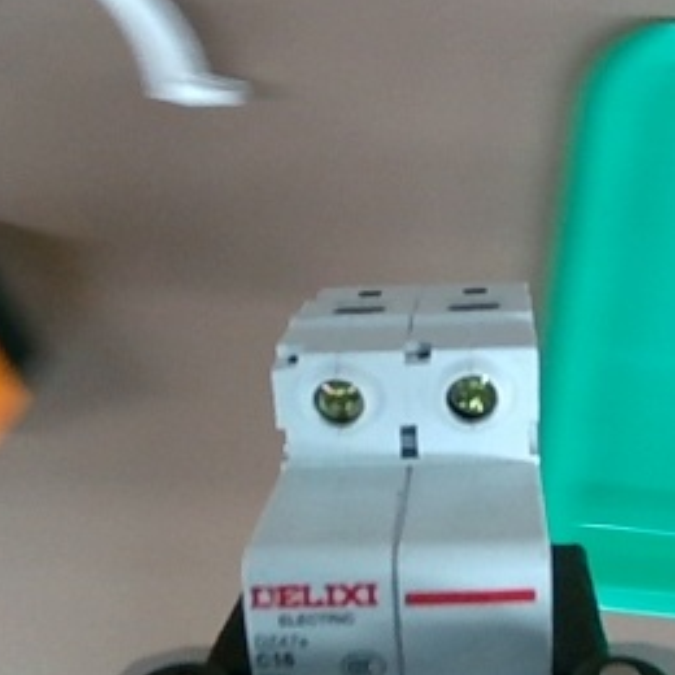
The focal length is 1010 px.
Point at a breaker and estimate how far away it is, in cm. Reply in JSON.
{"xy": [398, 556], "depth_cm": 11.9}
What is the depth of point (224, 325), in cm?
43.0
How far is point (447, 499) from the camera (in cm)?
12.9
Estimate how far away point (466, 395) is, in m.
0.138
